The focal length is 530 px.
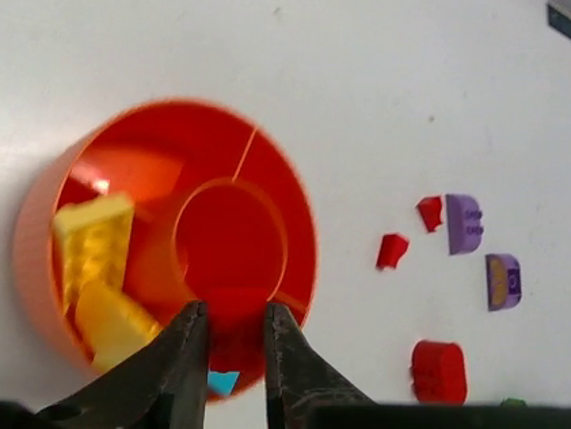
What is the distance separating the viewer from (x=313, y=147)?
1.457 ft

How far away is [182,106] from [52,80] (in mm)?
105

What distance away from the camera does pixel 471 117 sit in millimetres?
606

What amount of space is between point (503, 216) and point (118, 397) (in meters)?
0.620

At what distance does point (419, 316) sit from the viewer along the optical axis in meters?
0.513

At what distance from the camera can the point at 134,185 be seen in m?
0.316

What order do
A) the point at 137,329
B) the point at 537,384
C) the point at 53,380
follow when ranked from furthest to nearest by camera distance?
the point at 537,384
the point at 53,380
the point at 137,329

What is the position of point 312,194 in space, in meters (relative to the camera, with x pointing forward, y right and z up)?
(0.437, 0.021, 0.015)

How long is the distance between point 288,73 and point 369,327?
225 mm

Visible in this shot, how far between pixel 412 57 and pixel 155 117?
0.354m

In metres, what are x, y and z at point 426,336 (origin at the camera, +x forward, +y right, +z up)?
(0.517, 0.136, -0.118)

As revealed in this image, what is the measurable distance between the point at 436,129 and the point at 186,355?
50.3 centimetres

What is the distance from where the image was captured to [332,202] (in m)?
0.452

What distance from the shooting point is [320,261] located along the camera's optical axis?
43.6cm

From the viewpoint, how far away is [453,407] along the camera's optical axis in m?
0.034

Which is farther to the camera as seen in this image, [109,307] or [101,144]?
[101,144]

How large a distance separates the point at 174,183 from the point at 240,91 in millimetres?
110

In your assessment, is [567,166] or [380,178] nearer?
[380,178]

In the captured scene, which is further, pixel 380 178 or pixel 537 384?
pixel 537 384

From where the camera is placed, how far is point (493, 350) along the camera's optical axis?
1.938 ft

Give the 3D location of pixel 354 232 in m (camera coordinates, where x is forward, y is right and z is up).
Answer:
(0.465, 0.059, -0.016)

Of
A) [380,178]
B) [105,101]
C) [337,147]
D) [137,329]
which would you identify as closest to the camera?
[137,329]

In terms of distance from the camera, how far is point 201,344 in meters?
0.106
